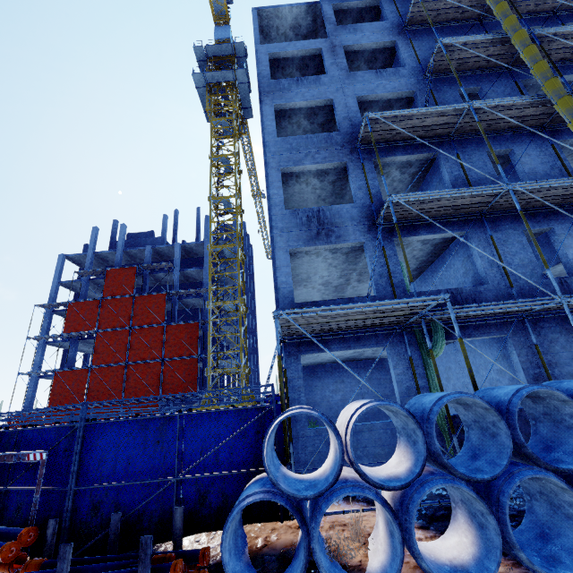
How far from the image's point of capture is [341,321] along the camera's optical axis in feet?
26.8

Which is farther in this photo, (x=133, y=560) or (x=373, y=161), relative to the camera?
(x=373, y=161)

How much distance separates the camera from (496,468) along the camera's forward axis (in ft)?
13.7

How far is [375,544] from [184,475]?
352cm

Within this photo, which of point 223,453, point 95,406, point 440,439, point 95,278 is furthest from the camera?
point 95,278

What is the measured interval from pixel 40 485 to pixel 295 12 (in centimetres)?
2430

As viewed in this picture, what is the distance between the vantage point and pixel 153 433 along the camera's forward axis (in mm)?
5801

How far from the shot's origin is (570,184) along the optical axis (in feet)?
32.2

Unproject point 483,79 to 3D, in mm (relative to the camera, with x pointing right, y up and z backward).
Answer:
(9647, 10128, -14000)

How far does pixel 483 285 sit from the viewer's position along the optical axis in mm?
10117

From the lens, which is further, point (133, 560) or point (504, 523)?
point (133, 560)

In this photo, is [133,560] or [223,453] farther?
[223,453]

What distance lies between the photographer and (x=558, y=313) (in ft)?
31.7

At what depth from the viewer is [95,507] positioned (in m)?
5.38

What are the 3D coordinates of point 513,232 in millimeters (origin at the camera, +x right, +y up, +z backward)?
(8590, 2050, -10844)

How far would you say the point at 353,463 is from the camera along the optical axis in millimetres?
4266

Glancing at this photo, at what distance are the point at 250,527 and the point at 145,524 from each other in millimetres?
1952

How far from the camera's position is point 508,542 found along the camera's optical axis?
3740 millimetres

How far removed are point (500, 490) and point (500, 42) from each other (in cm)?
1766

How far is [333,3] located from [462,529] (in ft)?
78.5

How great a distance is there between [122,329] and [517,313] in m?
35.6

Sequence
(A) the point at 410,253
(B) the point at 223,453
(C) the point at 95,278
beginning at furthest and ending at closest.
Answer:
(C) the point at 95,278
(A) the point at 410,253
(B) the point at 223,453

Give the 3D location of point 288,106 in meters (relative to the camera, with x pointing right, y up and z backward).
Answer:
(0.11, 8.84, -14.10)
